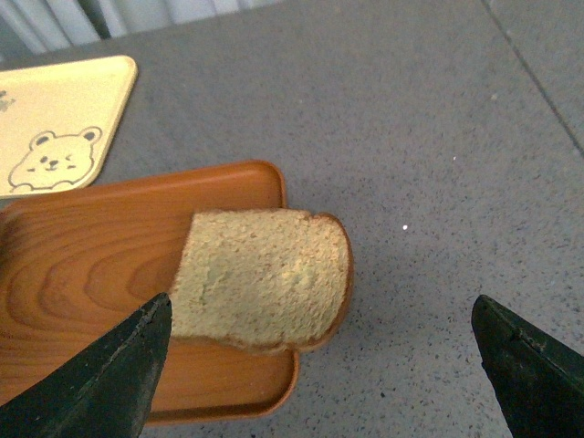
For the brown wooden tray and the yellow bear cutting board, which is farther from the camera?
The yellow bear cutting board
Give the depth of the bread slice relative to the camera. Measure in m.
0.262 metres
